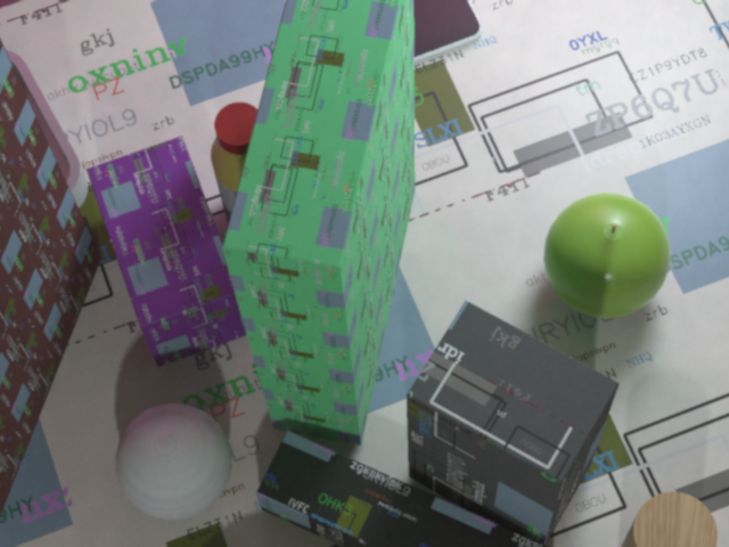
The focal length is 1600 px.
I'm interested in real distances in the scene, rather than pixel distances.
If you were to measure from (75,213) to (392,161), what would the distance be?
0.726ft

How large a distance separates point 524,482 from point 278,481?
16.9 centimetres

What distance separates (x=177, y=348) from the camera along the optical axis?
1035mm

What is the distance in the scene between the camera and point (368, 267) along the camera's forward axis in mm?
884

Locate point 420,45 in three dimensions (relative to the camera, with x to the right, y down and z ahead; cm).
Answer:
(4.0, -16.1, 113.2)

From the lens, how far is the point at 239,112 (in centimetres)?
97.9

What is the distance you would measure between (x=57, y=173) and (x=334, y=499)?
25.8cm

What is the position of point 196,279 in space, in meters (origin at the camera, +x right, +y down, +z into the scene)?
(-0.105, 0.004, 0.995)

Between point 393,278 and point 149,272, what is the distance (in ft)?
0.530

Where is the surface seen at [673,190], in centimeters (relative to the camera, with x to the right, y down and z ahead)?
(21.0, -5.6, 109.1)

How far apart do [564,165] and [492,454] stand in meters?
0.294

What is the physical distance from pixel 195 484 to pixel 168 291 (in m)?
0.122

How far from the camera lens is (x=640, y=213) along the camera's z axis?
1010 mm

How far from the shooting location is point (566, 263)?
39.62 inches

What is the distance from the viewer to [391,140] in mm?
887

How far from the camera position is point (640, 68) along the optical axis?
1128mm

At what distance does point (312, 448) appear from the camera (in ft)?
3.230

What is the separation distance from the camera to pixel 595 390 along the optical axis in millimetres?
865
